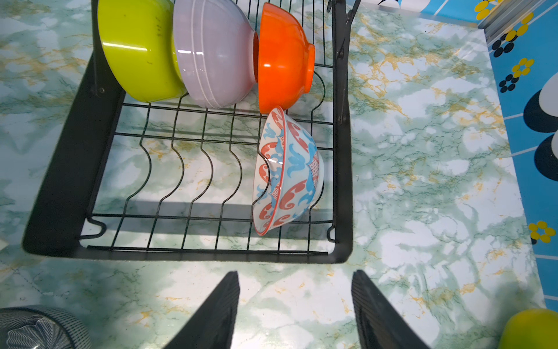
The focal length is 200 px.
- quick check: the red-and-blue bowl at (286, 172) or the spot at pixel (160, 190) closer to cam?
- The red-and-blue bowl at (286, 172)
- how far is the red-and-blue bowl at (286, 172) from the spot at pixel (160, 190) in real life
Give it in centimetres.
- Approximately 19.1 cm
- How far does the spot at pixel (113, 109) lie from the point of view of this shot? Give it in centimetres.
- Approximately 23.4 cm
